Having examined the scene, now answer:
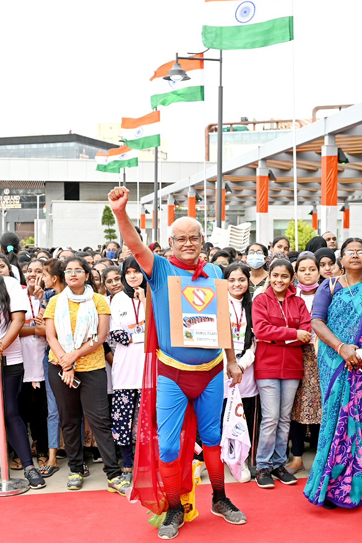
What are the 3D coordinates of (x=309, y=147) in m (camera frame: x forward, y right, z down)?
(15.78, 3.55, -3.44)

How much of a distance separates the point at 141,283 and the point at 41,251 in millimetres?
5123

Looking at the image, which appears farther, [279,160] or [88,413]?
[279,160]

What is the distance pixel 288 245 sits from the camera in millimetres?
9664

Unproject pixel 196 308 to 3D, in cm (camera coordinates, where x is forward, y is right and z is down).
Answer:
(399, 11, 26)

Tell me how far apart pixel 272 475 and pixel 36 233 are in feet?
163

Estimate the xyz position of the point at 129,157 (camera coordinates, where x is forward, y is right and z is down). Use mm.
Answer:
(26369, -2405, -5268)

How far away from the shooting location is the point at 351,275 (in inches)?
173

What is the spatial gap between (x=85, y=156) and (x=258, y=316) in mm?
70953

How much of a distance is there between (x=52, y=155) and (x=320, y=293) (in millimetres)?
75107

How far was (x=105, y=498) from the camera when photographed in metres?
4.67

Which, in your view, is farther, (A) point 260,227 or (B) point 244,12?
(A) point 260,227

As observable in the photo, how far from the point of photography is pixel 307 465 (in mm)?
5375

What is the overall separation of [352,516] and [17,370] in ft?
9.87

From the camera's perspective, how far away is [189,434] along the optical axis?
4244 millimetres

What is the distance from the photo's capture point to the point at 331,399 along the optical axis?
4.34 meters

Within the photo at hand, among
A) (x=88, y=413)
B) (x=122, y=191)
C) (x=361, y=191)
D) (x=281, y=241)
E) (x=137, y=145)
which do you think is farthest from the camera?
(x=361, y=191)

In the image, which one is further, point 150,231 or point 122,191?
point 150,231

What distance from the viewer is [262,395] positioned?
504 cm

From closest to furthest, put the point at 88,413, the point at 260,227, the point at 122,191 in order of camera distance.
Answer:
the point at 122,191 → the point at 88,413 → the point at 260,227

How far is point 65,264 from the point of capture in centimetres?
504

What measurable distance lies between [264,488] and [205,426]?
1.14 metres

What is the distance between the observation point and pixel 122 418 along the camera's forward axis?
16.8 feet
